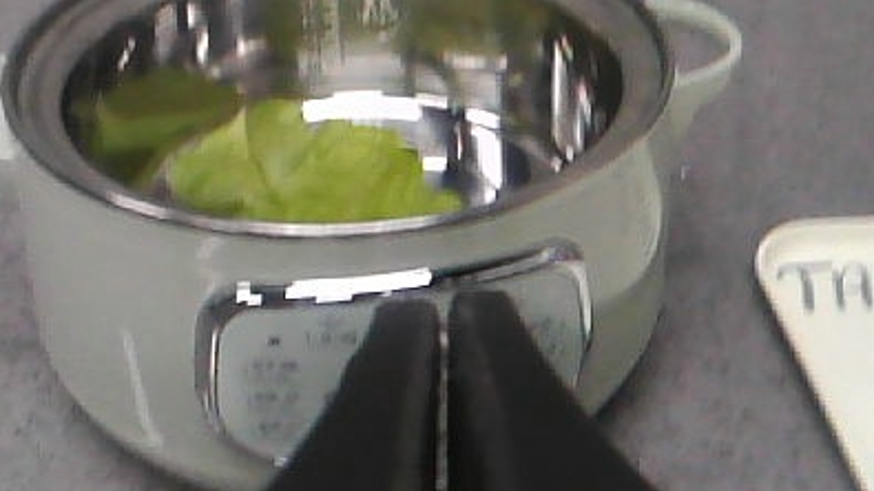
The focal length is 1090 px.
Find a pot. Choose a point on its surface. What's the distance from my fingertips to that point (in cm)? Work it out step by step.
Where the fingertips would meet: pixel (434, 368), depth ~ 12.0 cm
Pot: pixel (202, 332), depth ~ 31.8 cm
Ahead = object depth - fingertip depth = 31.8 - 12.0 = 19.8 cm
Right of the fingertips ~ -6.7 cm
Down from the fingertips ~ 3.9 cm
Straight-line distance = sqrt(ahead**2 + right**2 + down**2) = sqrt(19.8**2 + (-6.7)**2 + 3.9**2) = 21.3 cm
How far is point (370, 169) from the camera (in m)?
0.433
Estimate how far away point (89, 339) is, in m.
0.355
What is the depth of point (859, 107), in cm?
62.3
